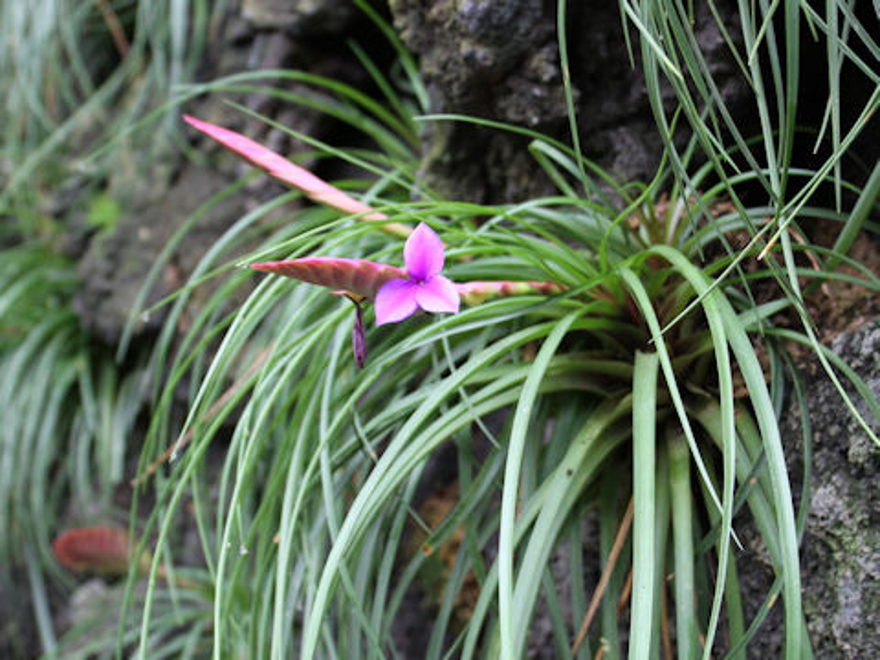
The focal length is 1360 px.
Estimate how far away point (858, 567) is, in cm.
57.2
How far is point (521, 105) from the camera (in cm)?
74.4
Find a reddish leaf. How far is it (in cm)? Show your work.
Position in the image: (285, 169)
Edge pixels: (184, 116), (385, 219)
Size in pixels = √((385 - 184)² + (219 - 116)²) = 226 px
Real size ≈ 10.3 cm
Distance from the camera = focal length × real size / size in pixels = 1360 × 10.3 / 226 = 62.0 cm
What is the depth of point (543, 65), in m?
0.73
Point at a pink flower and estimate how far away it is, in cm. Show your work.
Position in the image: (418, 281)
Edge pixels: (396, 321), (439, 237)
Size in pixels = √((439 - 396)² + (321 - 237)²) = 94 px
Real size ≈ 3.7 cm
Distance from the camera = focal length × real size / size in pixels = 1360 × 3.7 / 94 = 53.5 cm
